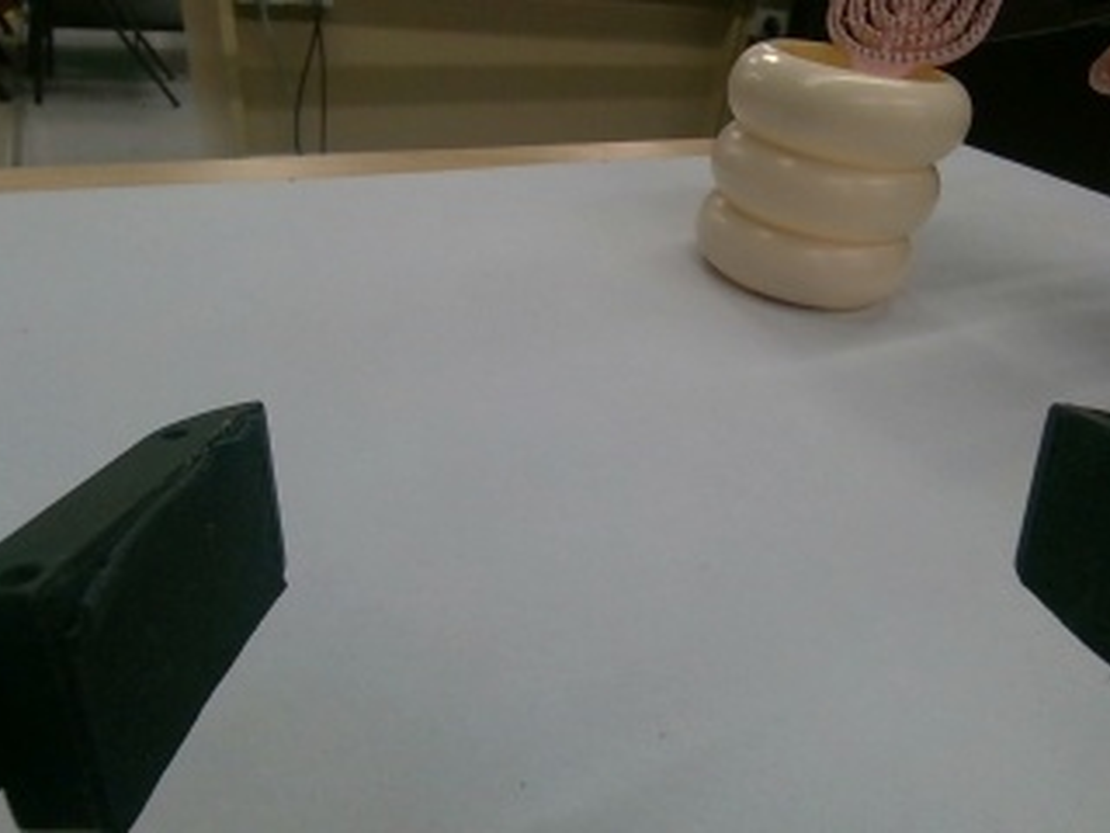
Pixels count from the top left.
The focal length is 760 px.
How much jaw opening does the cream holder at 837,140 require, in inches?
Around 3.8 inches, I'd say.
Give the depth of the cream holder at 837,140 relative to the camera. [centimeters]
Around 30.0 centimeters.
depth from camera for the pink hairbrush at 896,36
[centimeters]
Close to 30.4 centimeters.
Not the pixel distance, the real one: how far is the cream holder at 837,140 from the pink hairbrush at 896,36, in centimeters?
Just about 5.2 centimeters.
